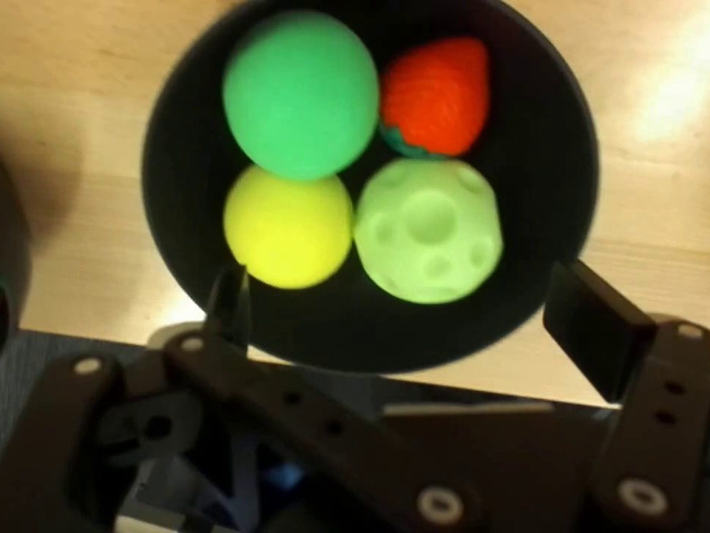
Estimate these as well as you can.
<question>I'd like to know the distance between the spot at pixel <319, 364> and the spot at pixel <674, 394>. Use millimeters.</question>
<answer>Going straight from the spot at pixel <319, 364> to the spot at pixel <674, 394> covers 175 millimeters.</answer>
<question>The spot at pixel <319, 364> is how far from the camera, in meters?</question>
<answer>Seen from the camera, the spot at pixel <319, 364> lies at a depth of 0.253 meters.</answer>
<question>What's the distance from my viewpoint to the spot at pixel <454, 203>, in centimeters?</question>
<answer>The spot at pixel <454, 203> is at a depth of 22.1 centimeters.</answer>
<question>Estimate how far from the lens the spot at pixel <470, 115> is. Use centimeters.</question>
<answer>Seen from the camera, the spot at pixel <470, 115> lies at a depth of 21.6 centimeters.</answer>
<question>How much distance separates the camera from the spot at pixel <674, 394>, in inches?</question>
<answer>The range from the camera to the spot at pixel <674, 394> is 3.7 inches.</answer>
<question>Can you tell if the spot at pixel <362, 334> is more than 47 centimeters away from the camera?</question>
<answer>No</answer>
